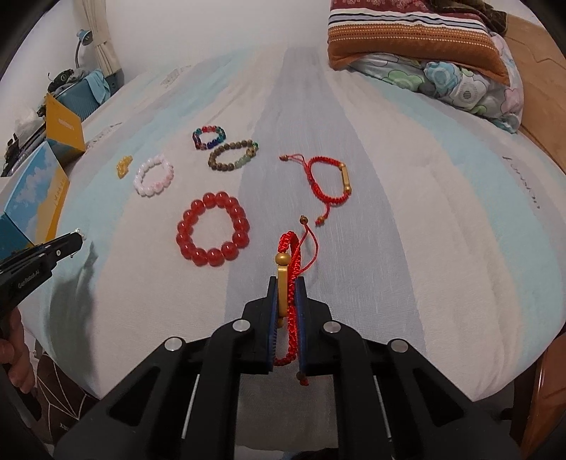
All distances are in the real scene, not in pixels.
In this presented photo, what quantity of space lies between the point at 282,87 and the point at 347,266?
1.651 ft

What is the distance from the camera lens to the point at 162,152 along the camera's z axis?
28.4cm

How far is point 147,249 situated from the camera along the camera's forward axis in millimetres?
178

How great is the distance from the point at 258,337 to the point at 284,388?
74mm

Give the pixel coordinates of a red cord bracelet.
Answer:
(291,269)

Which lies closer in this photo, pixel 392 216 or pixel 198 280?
pixel 198 280

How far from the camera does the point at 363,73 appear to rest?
24.22 inches

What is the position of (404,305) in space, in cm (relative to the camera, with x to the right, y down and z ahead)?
(8.8, 5.6, 14.2)

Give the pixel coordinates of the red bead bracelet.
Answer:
[212, 230]

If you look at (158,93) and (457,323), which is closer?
(457,323)

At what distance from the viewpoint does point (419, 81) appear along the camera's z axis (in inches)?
20.03

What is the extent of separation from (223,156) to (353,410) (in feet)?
0.909

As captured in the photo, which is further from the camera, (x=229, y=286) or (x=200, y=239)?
(x=200, y=239)

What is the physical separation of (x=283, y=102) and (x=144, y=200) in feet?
1.058

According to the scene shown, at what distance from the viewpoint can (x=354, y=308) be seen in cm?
14.5

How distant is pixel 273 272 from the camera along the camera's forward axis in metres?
0.165

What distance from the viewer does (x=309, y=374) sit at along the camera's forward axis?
61 mm

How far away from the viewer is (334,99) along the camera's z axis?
0.396 meters

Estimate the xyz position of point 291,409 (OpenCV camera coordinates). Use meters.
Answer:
(0.002, 0.114, 0.105)
